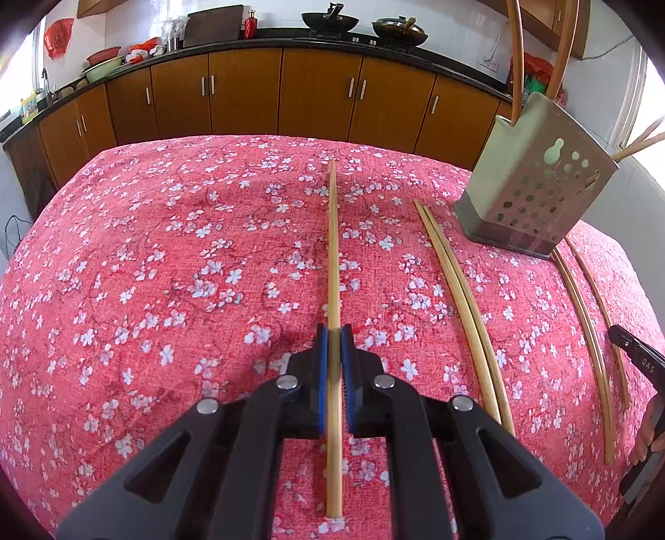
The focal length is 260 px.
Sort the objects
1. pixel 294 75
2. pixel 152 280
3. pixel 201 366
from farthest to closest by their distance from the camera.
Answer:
pixel 294 75
pixel 152 280
pixel 201 366

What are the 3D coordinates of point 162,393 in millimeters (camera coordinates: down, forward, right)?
(60, 95, -83)

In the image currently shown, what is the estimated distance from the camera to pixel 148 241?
5.96 inches

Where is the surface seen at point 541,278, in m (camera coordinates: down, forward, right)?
(0.007, 0.189, 0.208)

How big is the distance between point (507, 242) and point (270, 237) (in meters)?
0.22

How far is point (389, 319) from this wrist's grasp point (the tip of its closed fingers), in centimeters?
3.7

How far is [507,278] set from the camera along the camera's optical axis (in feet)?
0.58

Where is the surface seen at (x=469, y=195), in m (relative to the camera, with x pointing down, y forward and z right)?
(-0.072, 0.210, 0.131)

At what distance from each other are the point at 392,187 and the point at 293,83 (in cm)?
117.1

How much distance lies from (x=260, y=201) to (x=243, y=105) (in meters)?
1.26

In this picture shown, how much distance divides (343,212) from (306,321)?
0.323 ft

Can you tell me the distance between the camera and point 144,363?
102mm

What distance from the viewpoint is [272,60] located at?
0.89 m

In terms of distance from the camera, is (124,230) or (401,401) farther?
(124,230)

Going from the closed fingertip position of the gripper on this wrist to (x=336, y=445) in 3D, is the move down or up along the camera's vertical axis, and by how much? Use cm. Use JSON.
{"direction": "down", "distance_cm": 4.3}

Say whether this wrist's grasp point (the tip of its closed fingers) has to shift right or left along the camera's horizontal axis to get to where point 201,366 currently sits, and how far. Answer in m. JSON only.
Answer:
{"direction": "left", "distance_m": 0.064}

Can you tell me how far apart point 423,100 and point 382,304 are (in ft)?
4.44

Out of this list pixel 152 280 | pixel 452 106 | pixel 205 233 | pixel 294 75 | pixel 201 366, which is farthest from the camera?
pixel 452 106

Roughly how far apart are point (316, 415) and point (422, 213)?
0.19 metres

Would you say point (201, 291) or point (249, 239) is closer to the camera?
point (201, 291)

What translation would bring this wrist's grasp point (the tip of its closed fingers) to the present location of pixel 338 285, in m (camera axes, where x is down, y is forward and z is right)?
(-0.026, 0.019, 0.005)

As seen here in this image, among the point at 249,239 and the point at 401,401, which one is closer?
the point at 401,401

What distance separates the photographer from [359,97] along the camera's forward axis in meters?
1.07

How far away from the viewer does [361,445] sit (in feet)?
0.32

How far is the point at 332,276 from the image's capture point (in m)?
0.15

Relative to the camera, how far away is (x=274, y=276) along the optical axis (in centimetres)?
15.0

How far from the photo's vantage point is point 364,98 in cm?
107.0
